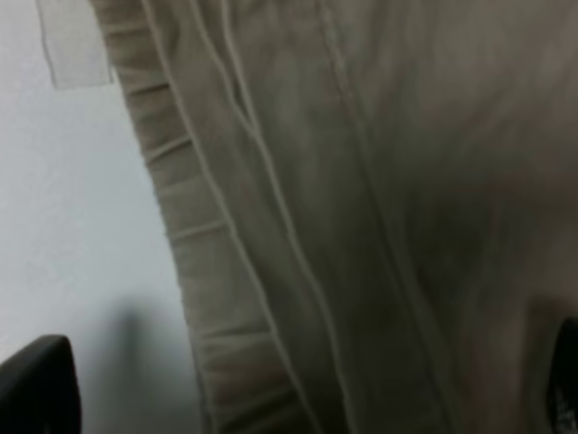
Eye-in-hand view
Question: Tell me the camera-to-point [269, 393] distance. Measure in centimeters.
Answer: 14.1 cm

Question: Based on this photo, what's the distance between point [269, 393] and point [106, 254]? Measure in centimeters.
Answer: 5.2 cm

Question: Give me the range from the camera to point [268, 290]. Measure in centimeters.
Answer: 14.0 cm

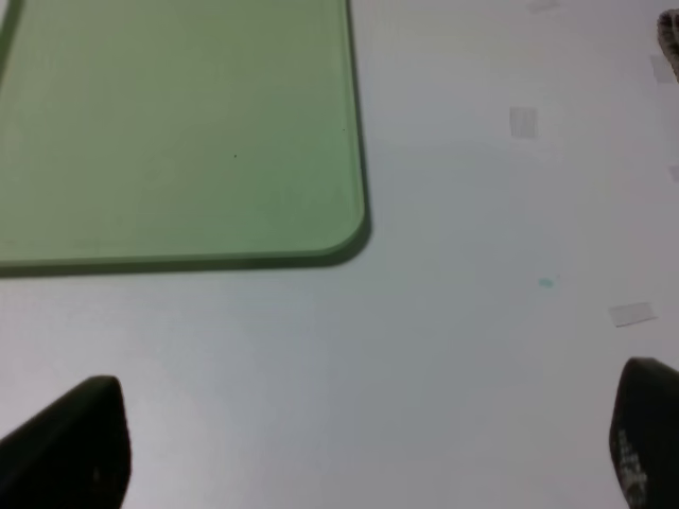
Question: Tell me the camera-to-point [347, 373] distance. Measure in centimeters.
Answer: 37.2 cm

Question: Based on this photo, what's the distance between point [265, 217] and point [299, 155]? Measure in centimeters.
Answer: 5.8 cm

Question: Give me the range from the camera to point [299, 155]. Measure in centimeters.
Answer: 45.3 cm

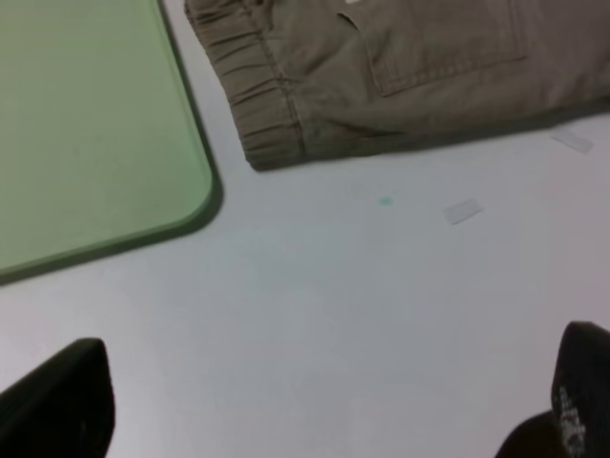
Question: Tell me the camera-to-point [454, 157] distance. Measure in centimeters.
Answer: 43.1 cm

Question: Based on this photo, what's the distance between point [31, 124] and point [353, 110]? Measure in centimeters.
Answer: 23.7 cm

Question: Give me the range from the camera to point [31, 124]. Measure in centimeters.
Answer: 43.2 cm

